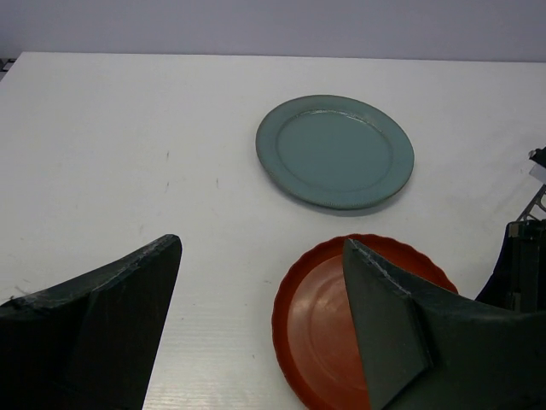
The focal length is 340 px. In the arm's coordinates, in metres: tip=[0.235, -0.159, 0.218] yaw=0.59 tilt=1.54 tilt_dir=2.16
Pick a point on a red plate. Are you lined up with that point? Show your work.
Red plate: pixel (313, 329)
Where the gripper would land if lowered straight down: (247, 361)
Offset right in the image: about 0.063 m
Offset up in the image: about 0.028 m
Image right, in the arm's axes = (cos(yaw), sin(yaw)) = (cos(0.59), sin(0.59)) = (0.831, 0.556)
Image up, in the arm's axes = (-sin(yaw), cos(yaw)) = (-0.556, 0.831)
Move = offset right * image right + offset up * image up = 0.063 * (0.831, 0.556) + 0.028 * (-0.556, 0.831) = (0.037, 0.058) m
New position = tip + move = (0.235, -0.159) + (0.037, 0.058) = (0.272, -0.101) m
Distance to move = sqrt(0.037^2 + 0.058^2) = 0.069 m
Lined up (within 0.02 m)? 0.069 >= 0.02, so no
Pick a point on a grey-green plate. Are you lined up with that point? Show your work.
Grey-green plate: pixel (334, 151)
Where the gripper would land if lowered straight down: (247, 361)
Offset right in the image: about 0.107 m
Offset up in the image: about 0.275 m
Image right, in the arm's axes = (cos(yaw), sin(yaw)) = (cos(0.59), sin(0.59)) = (0.831, 0.556)
Image up, in the arm's axes = (-sin(yaw), cos(yaw)) = (-0.556, 0.831)
Move = offset right * image right + offset up * image up = 0.107 * (0.831, 0.556) + 0.275 * (-0.556, 0.831) = (-0.064, 0.288) m
New position = tip + move = (0.235, -0.159) + (-0.064, 0.288) = (0.171, 0.129) m
Distance to move = sqrt((-0.064)^2 + 0.288^2) = 0.295 m
Lined up (within 0.02 m)? 0.295 >= 0.02, so no
